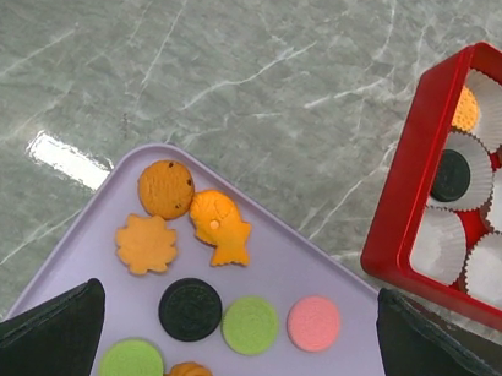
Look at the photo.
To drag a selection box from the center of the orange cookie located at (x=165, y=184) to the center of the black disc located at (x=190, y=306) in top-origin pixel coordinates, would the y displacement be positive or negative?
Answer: Positive.
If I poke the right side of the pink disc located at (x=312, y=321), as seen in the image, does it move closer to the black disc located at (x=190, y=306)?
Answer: Yes.
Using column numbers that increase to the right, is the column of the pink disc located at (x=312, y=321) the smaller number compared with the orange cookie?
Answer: No.
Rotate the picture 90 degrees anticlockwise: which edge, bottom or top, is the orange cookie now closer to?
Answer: Bottom.
